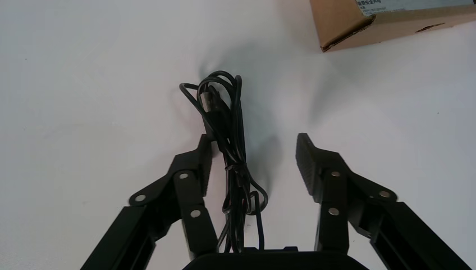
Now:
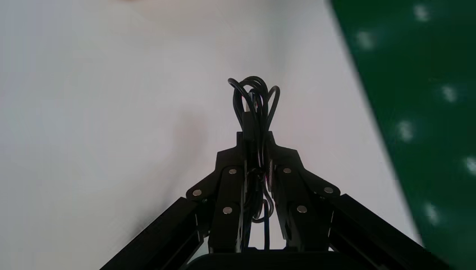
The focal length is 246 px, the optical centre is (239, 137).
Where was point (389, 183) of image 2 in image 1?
out of view
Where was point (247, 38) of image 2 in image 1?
[449, 133]
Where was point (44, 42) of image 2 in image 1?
[271, 115]
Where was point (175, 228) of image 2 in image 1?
on the gripper
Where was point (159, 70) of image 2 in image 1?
[361, 157]
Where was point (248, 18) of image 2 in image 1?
[454, 110]
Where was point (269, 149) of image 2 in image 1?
on the gripper
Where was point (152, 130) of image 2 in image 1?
hidden
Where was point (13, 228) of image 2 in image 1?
out of view
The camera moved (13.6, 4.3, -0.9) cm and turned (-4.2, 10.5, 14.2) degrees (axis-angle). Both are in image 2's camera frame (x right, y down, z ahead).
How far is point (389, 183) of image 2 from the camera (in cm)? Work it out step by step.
Same point in image 1: out of view, so can't triangulate
Depth ≈ 36.4 cm
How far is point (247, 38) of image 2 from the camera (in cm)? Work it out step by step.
Same point in image 1: (449, 133)
Lens distortion: small
Without the rotation = (449, 133) rotated by (4.2, -10.5, -14.2) degrees = (375, 76)
Parallax in x = 375 - 247 = 128 px
Pixels from centre = 375 - 239 = 136 px
Depth = (focal length · move right - pixels from centre · move ahead) / parallax = (246 · 13.6 - 136 · (-0.9)) / 128 = (3345.6 - (-122.4)) / 128 = 3468 / 128 = 27.1 cm
